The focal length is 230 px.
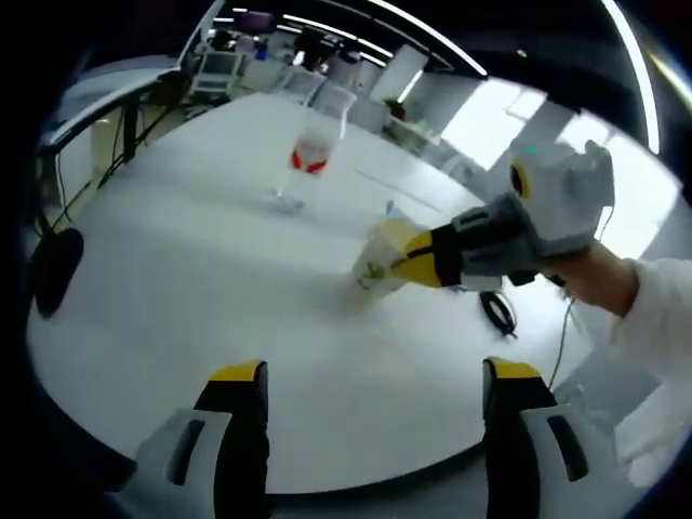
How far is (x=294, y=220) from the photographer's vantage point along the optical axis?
29.7 cm

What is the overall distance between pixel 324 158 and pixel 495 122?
3.956m

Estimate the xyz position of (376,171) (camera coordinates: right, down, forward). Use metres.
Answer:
(0.024, -0.263, 0.602)

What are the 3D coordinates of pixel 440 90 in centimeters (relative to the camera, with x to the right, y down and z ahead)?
(167.9, -407.3, 398.2)

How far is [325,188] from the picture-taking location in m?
0.397

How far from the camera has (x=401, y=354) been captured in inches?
9.43

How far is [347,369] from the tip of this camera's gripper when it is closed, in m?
0.087

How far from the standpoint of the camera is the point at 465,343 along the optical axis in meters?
0.305

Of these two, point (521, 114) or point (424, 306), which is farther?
point (521, 114)

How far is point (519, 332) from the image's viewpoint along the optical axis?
426mm

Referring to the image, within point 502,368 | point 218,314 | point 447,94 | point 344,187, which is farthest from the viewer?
point 447,94

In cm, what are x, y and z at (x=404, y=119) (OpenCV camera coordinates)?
(56.4, -224.7, 298.2)

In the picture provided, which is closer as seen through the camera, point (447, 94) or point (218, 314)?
point (218, 314)

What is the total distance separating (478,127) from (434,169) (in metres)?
3.093

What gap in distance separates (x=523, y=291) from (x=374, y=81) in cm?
570.4

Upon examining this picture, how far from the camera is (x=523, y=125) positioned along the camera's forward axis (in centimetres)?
229.5

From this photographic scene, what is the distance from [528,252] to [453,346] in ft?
0.629

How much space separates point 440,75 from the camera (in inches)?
159.89

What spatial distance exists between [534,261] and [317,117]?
0.263m

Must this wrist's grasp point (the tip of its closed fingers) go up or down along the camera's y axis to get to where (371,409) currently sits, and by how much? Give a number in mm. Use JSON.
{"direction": "down", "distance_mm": 79}

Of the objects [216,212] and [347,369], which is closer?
[347,369]

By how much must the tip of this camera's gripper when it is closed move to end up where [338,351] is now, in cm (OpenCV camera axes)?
(-2.5, 3.1, 8.1)

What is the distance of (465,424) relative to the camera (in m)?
0.207

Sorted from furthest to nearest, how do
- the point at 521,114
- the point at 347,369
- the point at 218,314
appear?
the point at 521,114 > the point at 347,369 > the point at 218,314

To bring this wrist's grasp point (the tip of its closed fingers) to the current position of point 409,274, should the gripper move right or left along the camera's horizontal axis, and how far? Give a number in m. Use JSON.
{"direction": "right", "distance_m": 0.039}

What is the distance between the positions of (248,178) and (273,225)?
4.43 inches

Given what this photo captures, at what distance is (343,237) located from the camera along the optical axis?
32.6 cm
